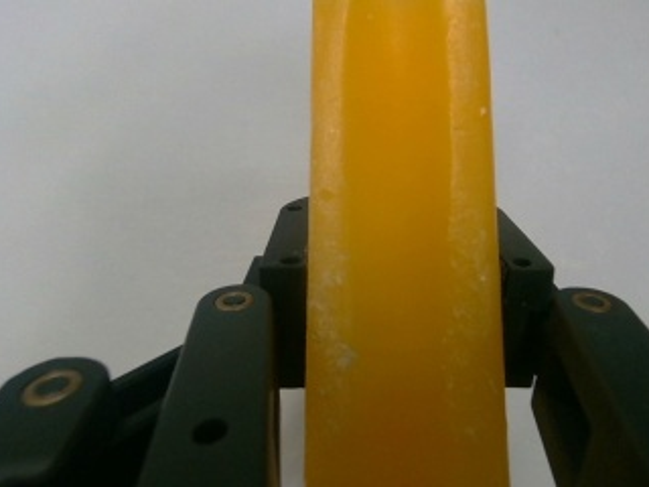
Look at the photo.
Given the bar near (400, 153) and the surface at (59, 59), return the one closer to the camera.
the bar near (400, 153)
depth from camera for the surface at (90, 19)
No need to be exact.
roughly 18 cm
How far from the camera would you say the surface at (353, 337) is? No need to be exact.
roughly 7 cm
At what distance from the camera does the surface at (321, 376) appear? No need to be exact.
roughly 7 cm
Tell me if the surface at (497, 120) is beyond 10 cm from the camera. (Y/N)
Y
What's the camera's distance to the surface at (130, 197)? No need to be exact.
roughly 17 cm
